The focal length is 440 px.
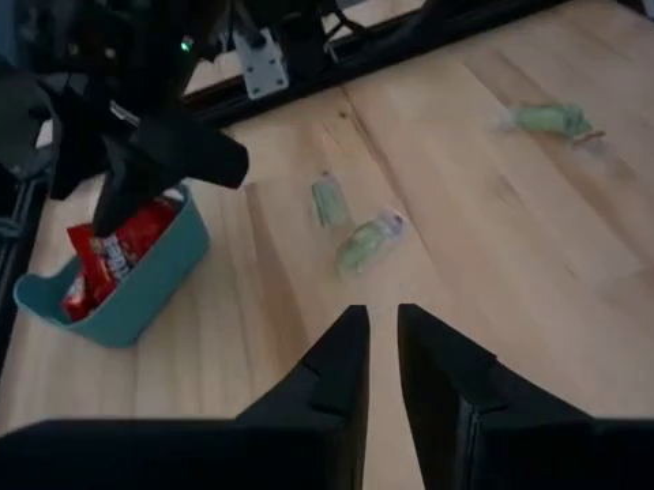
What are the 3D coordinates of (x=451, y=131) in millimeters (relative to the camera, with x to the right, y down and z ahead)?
(124, -114, 439)

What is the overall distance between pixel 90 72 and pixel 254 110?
30.2 cm

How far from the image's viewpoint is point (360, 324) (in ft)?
0.301

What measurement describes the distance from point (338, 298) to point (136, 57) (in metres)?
0.215

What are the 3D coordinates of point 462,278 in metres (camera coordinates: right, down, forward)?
(0.104, 0.026, 0.336)

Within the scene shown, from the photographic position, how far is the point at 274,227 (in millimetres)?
418

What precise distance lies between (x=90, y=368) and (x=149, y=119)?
9.29 inches

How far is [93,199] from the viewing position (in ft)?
1.701

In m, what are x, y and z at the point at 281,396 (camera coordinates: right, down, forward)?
(-0.007, 0.022, 0.064)

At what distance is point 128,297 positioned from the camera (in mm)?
351

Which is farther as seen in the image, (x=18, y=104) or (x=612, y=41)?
(x=18, y=104)

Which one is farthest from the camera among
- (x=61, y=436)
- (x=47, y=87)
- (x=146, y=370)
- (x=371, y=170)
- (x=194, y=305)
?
(x=371, y=170)

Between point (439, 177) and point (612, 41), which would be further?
point (612, 41)

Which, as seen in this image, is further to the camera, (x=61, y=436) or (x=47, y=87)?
(x=47, y=87)

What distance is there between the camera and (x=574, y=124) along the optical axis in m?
0.391

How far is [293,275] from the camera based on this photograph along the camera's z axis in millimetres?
378

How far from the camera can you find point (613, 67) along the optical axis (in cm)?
43.9

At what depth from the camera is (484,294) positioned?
32.3 cm

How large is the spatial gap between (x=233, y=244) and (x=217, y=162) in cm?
17.0

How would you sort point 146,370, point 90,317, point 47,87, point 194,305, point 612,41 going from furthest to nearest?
point 612,41 → point 194,305 → point 146,370 → point 90,317 → point 47,87

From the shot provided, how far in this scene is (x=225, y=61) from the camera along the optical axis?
621 mm

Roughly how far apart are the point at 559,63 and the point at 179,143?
42.0 cm

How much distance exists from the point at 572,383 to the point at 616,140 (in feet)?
0.759
